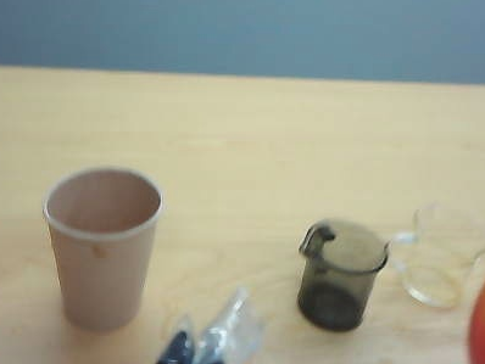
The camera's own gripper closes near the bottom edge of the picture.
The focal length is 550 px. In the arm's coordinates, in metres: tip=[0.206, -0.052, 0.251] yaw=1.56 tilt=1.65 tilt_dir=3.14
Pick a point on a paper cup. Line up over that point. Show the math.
Paper cup: pixel (102, 247)
Going straight down, the gripper lands: below the picture
Offset right in the picture ~ -0.067 m
Offset up in the picture ~ 0.199 m
Picture right, in the arm's axes = (cos(yaw), sin(yaw)) = (cos(1.56), sin(1.56)) = (0.011, 1.000)
Picture up, in the arm's axes = (-sin(yaw), cos(yaw)) = (-1.000, 0.011)
Move = offset right * picture right + offset up * picture up = -0.067 * (0.011, 1.000) + 0.199 * (-1.000, 0.011) = (-0.200, -0.065) m
New position = tip + move = (0.206, -0.052) + (-0.200, -0.065) = (0.006, -0.117) m
Distance to move = sqrt((-0.200)**2 + (-0.065)**2) = 0.210 m
Lined up to begin with (within 0.02 m)? 0.210 >= 0.02, so no
